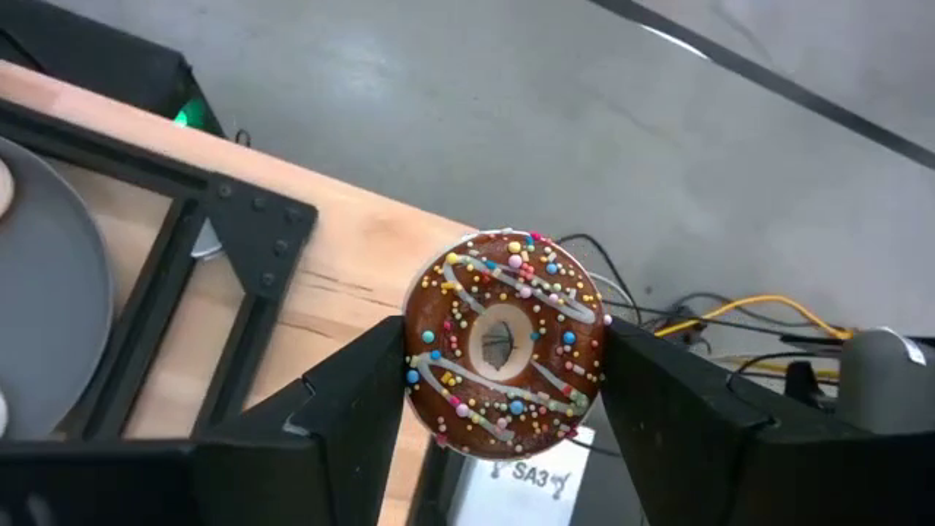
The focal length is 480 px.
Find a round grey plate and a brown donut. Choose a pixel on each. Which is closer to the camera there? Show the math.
Round grey plate: pixel (56, 284), depth ≈ 25.9 cm
Brown donut: pixel (504, 282), depth ≈ 9.7 cm
Compare the depths: 9.7 < 25.9
Answer: brown donut
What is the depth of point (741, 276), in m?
1.455
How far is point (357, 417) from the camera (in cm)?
6.9
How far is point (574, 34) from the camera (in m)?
1.418
